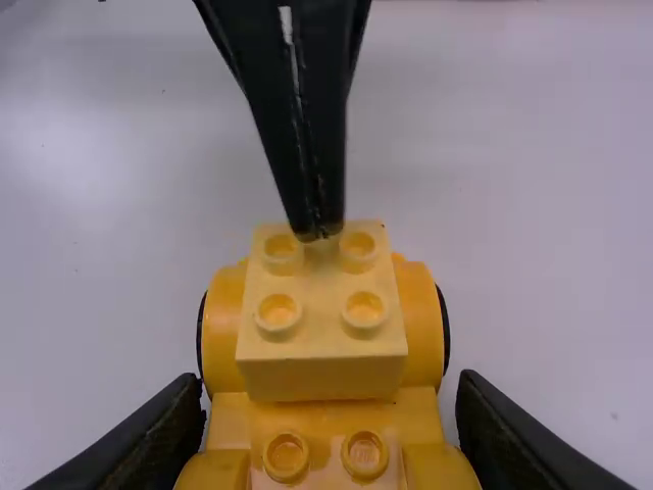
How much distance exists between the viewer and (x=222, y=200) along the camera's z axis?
0.163 metres

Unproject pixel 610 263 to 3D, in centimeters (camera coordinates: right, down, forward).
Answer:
(10.0, 0.5, 13.9)

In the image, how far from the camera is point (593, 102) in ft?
0.678

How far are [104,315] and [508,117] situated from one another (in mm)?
198

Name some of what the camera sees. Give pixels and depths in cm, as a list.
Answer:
- paler yellow block (321, 352): 7.7 cm

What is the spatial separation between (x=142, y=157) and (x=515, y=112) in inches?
7.23

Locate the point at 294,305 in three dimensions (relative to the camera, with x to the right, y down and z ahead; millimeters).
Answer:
(-7, 11, 81)

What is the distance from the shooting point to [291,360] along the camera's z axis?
77 mm

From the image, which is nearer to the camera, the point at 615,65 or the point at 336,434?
the point at 336,434

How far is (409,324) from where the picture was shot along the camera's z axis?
0.094 meters

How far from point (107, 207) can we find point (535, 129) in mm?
197

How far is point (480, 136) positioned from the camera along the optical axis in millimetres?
189

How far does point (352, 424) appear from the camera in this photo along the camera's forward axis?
8.7 centimetres

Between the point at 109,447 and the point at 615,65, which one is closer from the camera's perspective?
the point at 109,447

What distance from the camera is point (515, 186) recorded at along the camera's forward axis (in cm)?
16.6

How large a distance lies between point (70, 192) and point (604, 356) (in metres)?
0.205

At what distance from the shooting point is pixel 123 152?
185 mm

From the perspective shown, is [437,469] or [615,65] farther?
[615,65]
